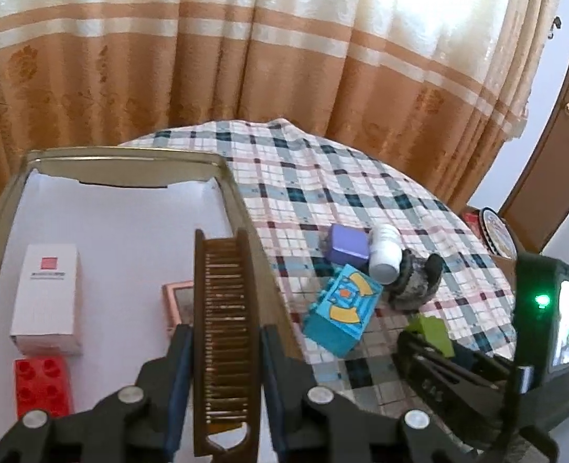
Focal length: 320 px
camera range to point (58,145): 59.5 centimetres
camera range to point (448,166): 80.0 centimetres
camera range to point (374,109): 73.7 centimetres
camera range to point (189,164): 30.0 centimetres
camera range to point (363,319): 22.7 centimetres
